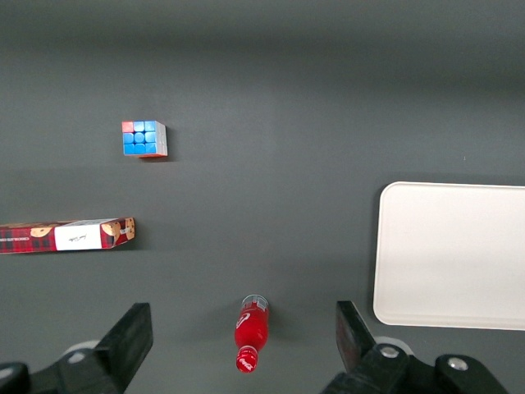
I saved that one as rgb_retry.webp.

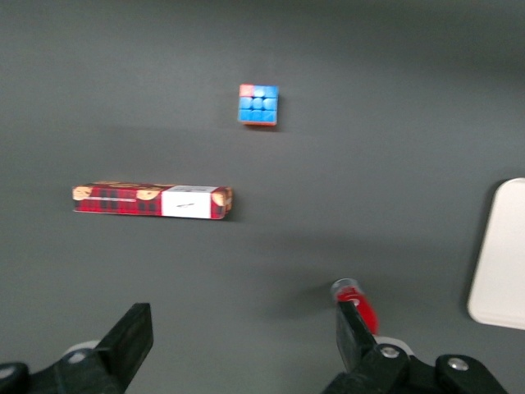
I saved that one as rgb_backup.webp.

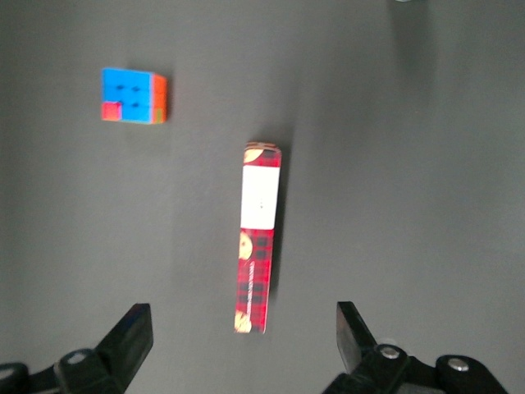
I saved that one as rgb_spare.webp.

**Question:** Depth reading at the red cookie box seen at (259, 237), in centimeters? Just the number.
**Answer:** 38.0

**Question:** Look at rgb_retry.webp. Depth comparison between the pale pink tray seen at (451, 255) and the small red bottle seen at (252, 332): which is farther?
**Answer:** pale pink tray

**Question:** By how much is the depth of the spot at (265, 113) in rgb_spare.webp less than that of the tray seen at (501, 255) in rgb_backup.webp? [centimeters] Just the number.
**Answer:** 13.1

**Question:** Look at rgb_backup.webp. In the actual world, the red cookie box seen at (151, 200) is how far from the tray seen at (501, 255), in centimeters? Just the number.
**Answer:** 60.1

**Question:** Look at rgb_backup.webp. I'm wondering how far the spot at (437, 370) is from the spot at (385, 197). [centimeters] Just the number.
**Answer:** 48.8

